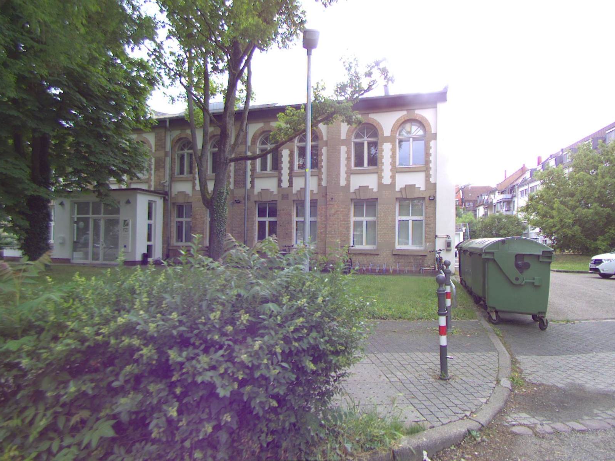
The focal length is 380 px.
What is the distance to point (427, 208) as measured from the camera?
55.4 ft

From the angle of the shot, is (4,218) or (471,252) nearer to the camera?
(471,252)

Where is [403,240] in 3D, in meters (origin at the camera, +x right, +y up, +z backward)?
(4.53, -0.46, -17.86)

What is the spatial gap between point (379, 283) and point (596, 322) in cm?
466

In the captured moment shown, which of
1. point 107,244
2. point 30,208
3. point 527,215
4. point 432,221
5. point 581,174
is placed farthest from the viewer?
point 527,215

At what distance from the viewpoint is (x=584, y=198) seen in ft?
88.0

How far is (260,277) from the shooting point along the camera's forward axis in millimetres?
10756

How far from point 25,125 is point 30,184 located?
345 centimetres

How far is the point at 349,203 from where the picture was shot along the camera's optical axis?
1819 cm

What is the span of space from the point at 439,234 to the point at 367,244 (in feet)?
10.8

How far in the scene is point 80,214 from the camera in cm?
2216

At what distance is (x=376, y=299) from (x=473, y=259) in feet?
8.04

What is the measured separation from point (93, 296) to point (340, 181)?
12.5 meters

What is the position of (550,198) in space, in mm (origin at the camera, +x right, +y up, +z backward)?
(18106, 2300, -28263)

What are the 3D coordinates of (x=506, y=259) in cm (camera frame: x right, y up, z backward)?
(327, -46, -624)

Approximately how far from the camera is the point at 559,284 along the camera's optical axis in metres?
11.8

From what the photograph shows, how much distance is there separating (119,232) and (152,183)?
3373 millimetres

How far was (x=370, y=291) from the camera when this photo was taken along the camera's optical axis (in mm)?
8552

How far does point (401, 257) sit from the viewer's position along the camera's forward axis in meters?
17.2

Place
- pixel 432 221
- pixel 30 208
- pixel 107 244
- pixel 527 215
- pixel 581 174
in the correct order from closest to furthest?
pixel 30 208, pixel 432 221, pixel 107 244, pixel 581 174, pixel 527 215

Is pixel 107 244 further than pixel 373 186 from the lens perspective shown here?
Yes

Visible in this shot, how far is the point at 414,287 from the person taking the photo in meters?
9.12

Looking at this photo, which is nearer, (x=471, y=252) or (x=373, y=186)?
(x=471, y=252)
